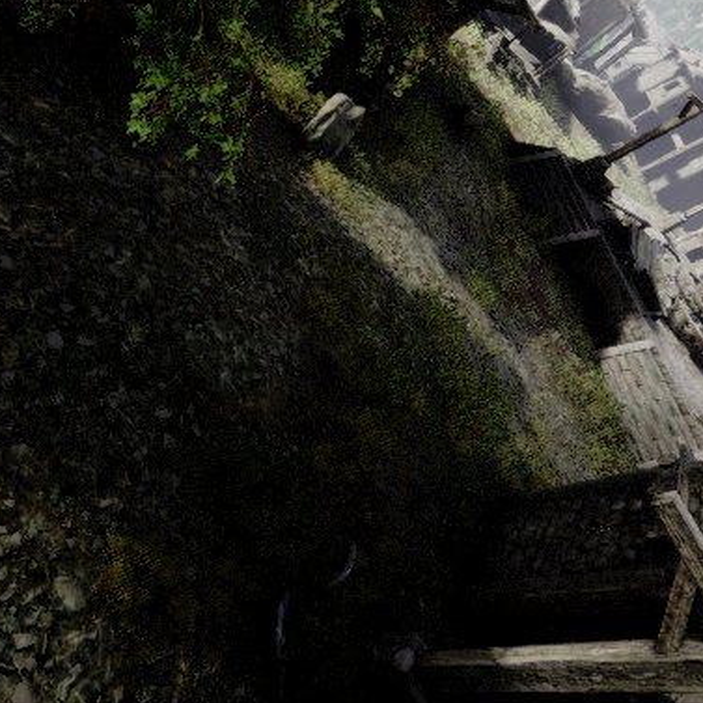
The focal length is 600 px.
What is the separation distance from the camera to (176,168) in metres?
9.28

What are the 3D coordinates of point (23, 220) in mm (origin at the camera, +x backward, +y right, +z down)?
(-6698, -4019, -1601)

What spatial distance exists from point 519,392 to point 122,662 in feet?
41.9

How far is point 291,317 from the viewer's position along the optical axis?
10.0 m

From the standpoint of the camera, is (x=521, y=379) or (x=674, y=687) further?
(x=521, y=379)

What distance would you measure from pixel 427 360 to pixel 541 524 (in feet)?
11.4

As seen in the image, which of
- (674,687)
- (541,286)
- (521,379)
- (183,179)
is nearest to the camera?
(674,687)

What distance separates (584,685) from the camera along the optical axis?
257 inches

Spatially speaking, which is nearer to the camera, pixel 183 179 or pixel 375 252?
pixel 183 179

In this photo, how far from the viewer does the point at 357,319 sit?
37.9ft

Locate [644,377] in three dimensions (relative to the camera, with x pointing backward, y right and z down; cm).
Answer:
(-2162, 950, 59)

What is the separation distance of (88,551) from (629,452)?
18.4m

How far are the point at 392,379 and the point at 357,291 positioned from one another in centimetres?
199

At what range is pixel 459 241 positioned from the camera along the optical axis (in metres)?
18.2

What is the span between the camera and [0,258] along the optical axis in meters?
6.28

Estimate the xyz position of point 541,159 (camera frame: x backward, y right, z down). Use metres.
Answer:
(-23.85, 7.42, -7.75)

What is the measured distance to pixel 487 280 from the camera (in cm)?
1826

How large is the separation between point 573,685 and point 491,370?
30.7 ft

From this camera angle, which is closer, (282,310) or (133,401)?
(133,401)

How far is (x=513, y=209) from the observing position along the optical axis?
874 inches

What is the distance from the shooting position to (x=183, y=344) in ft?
26.0

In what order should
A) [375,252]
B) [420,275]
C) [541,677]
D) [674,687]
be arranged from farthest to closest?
[420,275]
[375,252]
[541,677]
[674,687]

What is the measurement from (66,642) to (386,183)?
41.5 ft
